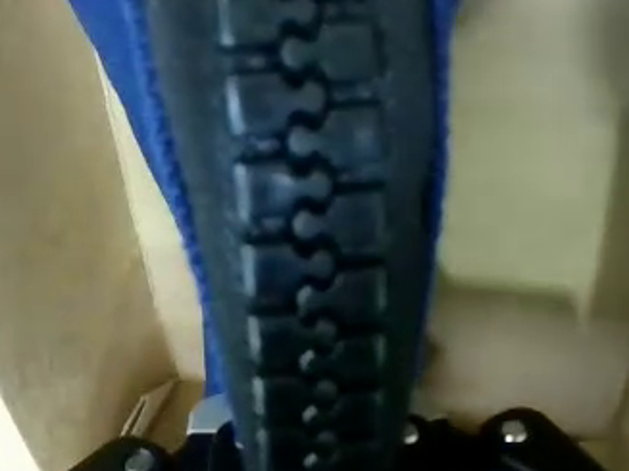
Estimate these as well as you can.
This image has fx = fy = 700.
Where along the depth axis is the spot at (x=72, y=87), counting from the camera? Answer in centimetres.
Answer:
19.9 cm.
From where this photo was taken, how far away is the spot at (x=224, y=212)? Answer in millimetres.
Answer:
67 mm.
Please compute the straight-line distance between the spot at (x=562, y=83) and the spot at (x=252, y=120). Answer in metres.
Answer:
0.138 m.
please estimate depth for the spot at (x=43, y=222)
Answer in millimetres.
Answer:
196 mm.
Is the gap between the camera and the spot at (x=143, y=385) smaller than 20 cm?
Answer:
No.
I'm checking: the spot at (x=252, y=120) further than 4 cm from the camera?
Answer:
Yes.
